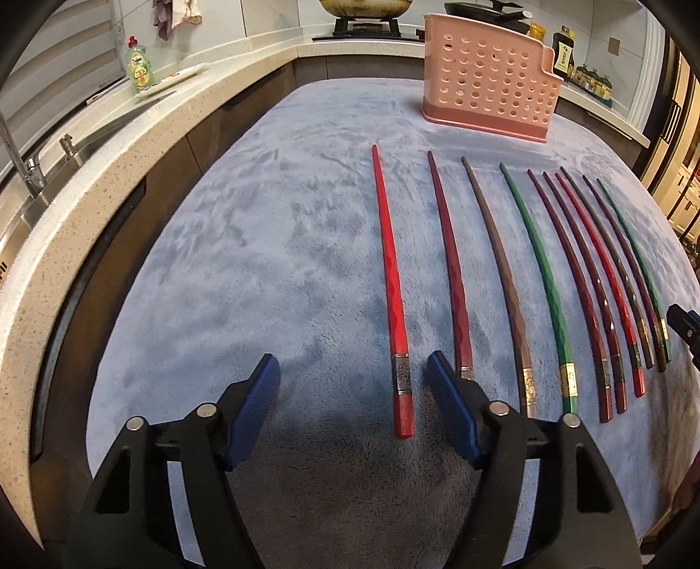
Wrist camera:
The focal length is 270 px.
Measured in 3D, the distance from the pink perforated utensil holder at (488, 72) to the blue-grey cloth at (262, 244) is 0.308 m.
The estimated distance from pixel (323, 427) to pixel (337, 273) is 0.086 m.
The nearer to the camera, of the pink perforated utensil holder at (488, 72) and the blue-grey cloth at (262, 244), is the blue-grey cloth.
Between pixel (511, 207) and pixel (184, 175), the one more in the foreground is pixel (511, 207).
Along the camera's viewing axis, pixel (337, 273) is 0.157 m out.
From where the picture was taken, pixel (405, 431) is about 0.103 m away.
